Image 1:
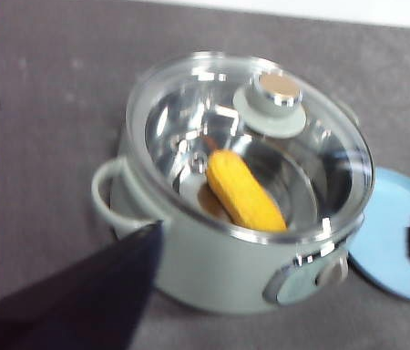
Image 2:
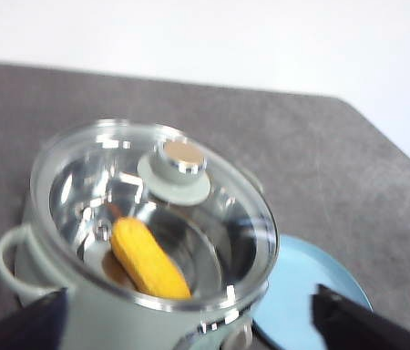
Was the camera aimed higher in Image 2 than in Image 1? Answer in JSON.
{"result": "yes"}
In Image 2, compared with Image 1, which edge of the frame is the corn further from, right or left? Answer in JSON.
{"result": "right"}
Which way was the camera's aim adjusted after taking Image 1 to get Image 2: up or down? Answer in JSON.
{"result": "up"}
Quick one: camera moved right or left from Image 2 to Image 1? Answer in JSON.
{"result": "left"}
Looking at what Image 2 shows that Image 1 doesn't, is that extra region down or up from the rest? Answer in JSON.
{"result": "up"}
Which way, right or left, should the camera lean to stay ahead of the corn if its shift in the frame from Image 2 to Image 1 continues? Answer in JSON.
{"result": "right"}
